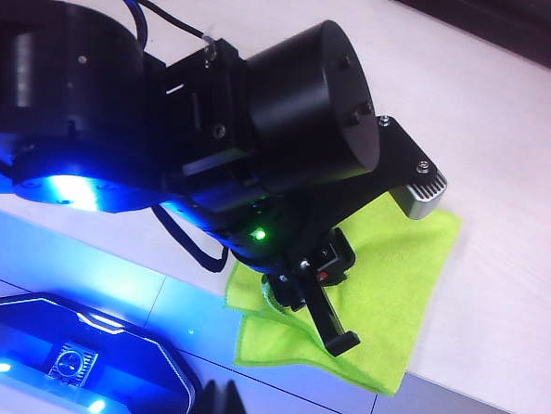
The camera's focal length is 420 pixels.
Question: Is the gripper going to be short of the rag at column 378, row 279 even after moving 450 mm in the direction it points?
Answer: Nope

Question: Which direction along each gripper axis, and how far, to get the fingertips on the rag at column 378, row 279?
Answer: Right: 0.101 m / down: 0.137 m / forward: 0.207 m

